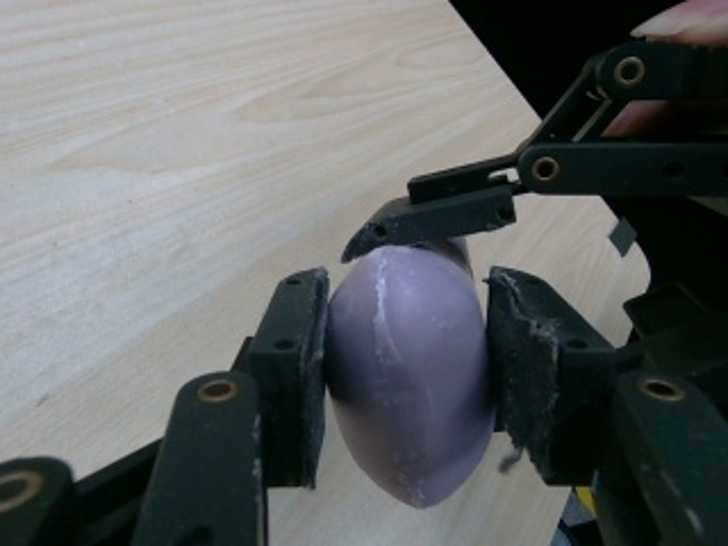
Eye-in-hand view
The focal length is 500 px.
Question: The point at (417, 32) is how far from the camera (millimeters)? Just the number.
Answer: 382

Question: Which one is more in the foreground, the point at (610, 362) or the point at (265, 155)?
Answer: point at (610, 362)

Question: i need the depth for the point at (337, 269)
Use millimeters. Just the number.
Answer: 237

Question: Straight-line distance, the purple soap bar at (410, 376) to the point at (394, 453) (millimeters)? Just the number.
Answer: 14

